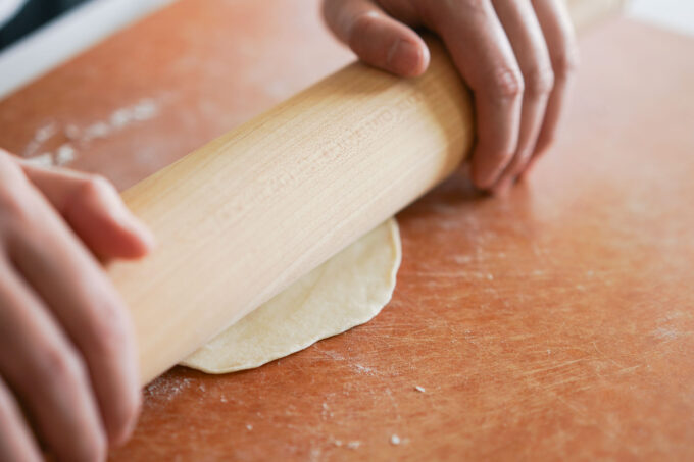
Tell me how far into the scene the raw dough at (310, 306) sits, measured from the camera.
343 mm
